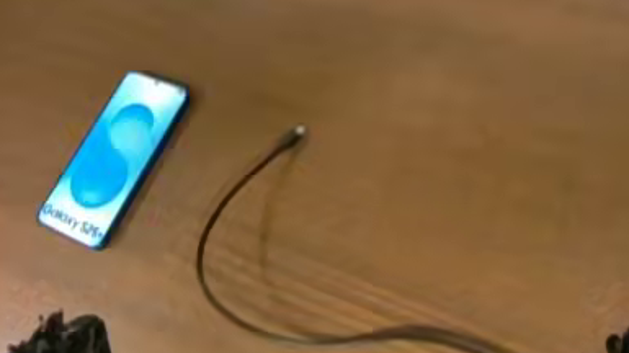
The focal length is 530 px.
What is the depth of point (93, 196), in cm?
45.5
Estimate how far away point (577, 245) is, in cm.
38.4
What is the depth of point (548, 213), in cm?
39.6
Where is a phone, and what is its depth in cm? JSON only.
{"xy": [102, 178], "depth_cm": 46.1}
